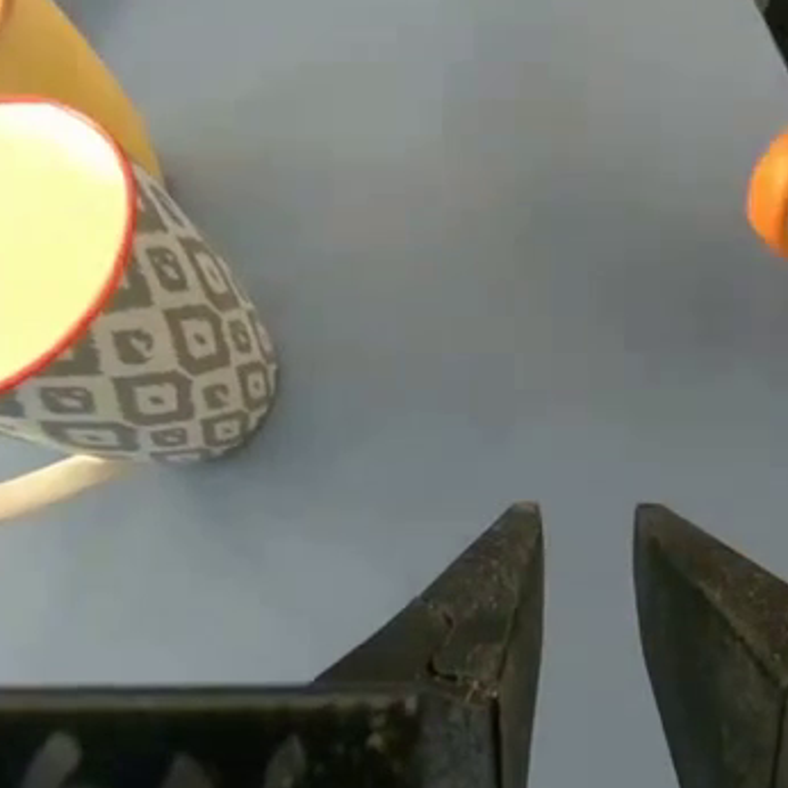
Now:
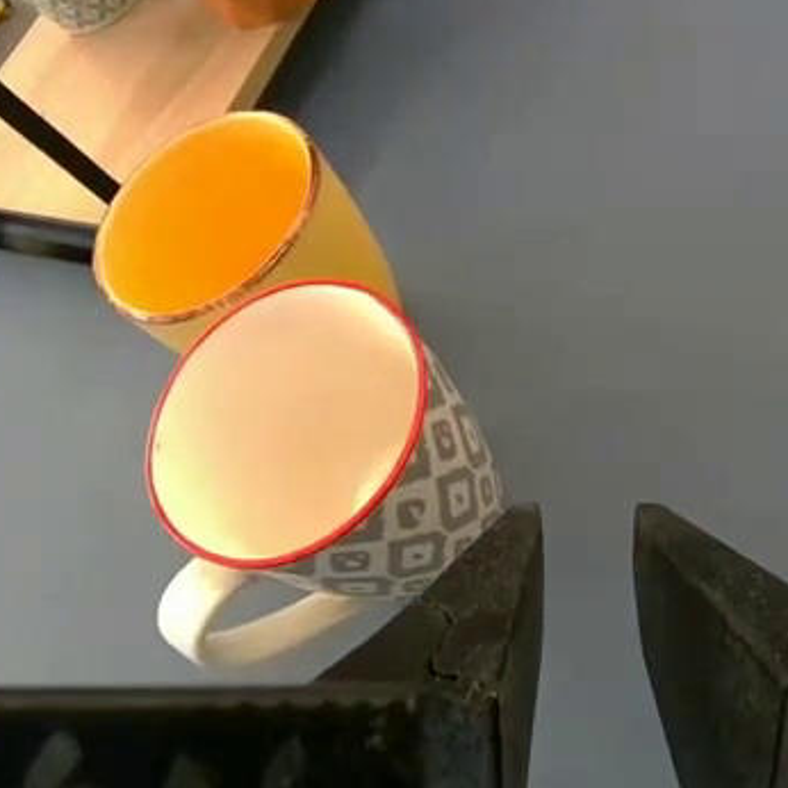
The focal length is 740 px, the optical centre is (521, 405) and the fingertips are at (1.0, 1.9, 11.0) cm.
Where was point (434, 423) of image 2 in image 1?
[151, 249]
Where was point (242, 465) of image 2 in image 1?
out of view
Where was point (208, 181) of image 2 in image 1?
out of view
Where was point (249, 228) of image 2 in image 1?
out of view
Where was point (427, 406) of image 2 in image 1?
[137, 228]
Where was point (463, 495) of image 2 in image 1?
[205, 336]
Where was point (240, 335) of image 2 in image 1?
out of view
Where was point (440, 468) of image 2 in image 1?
[166, 299]
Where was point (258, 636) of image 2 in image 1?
out of view
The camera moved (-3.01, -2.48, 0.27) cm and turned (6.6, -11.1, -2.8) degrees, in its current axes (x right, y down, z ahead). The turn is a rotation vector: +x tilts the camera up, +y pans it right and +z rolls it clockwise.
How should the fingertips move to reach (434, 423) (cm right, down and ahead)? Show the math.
Same point in image 1: (151, 249)
Lens distortion: small
Corrected for the turn = (151, 249) rotated by (-6.6, 11.1, 2.8) degrees = (326, 331)
Shift in x = 326 - 434 = -108 px
Pixels from centre = 326 - 521 = -195 px
Depth = (focal length * move right - pixels from centre * move ahead) / shift = (740 * (-3.01) - (-195) * 0.27) / (-108) = (-2227.4 - (-52.65)) / (-108) = -2174.75 / (-108) = 20.1 cm
Right of the camera = (x - centre x) * depth / focal length = (434 - 521) * 20.1 / 740 = -2.4 cm
Down from the camera = (y - centre y) * depth / focal length = (423 - 405) * 20.1 / 740 = 0.5 cm
Offset = (right, down, depth) - fingertips = (-2.4, 0.5, 20.1) - (1.0, 1.9, 11.0) = (-3.4, -1.4, 9.1) cm
Would the fingertips close on that exact spot? no
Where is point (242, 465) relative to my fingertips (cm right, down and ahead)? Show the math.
Same point in image 1: out of view, so can't triangulate
Depth by eye ~ 19.9 cm
Right of the camera = (x - centre x) * depth / focal length = (242 - 521) * 19.9 / 740 = -7.5 cm
Down from the camera = (y - centre y) * depth / focal length = (465 - 405) * 19.9 / 740 = 1.6 cm
Offset = (right, down, depth) - fingertips = (-7.5, 1.6, 19.9) - (1.0, 1.9, 11.0) = (-8.5, -0.3, 8.9) cm
Would the fingertips close on that exact spot? no
